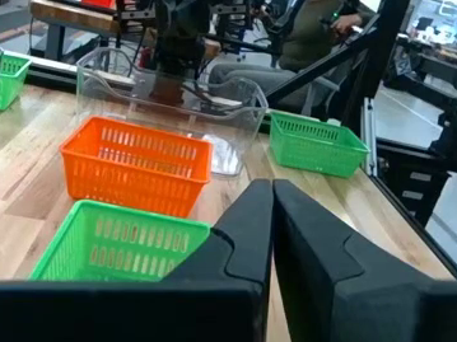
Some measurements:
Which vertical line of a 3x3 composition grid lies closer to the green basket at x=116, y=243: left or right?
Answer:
left
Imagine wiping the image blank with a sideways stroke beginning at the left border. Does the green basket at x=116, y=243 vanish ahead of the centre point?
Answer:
yes
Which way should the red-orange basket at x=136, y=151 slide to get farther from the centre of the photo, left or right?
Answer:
left
